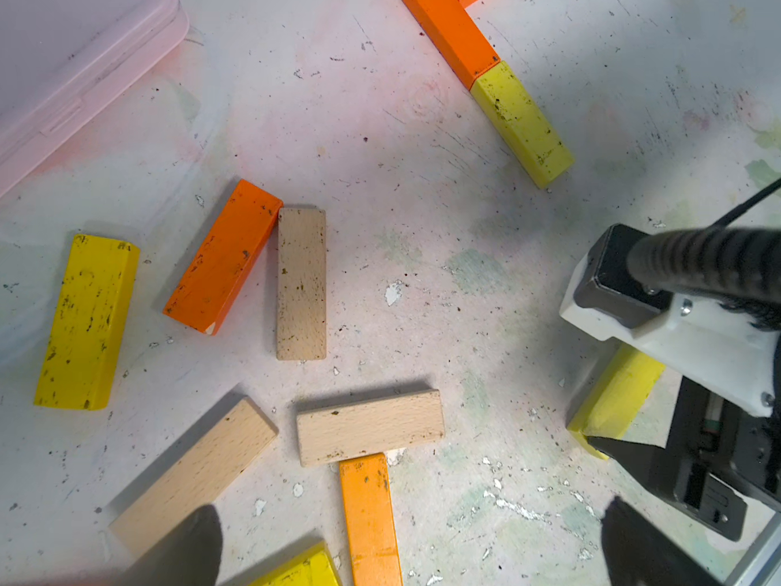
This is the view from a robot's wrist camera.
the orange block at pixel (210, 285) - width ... 3.1 centimetres.
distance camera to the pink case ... 20.8 centimetres.
